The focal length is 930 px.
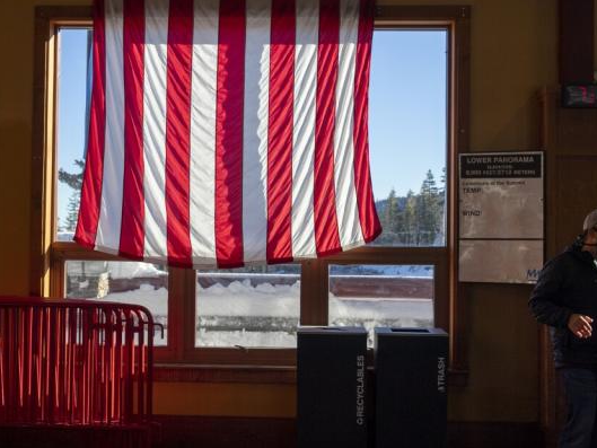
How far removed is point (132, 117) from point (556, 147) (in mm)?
3284

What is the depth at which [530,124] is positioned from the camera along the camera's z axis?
744 centimetres

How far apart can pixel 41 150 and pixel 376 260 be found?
9.35 feet

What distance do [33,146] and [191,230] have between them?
148 cm

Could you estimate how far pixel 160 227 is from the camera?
726 centimetres

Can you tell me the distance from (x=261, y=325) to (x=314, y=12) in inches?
100

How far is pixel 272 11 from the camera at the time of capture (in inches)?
289

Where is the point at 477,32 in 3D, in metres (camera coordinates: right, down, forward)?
(1.43, -1.53, 7.47)

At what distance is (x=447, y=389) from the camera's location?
24.0ft

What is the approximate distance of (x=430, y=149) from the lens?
7.64m

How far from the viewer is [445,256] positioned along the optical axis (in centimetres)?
760

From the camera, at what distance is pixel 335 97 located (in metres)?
7.34

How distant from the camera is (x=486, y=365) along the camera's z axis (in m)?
7.47

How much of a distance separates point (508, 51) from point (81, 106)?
3492mm

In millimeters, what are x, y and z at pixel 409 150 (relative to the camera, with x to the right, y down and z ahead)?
(901, -601, 7651)

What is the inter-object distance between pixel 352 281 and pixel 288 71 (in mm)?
1764

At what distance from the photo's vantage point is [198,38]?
24.1ft

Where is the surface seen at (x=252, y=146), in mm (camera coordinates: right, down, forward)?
(-365, -613, 7293)
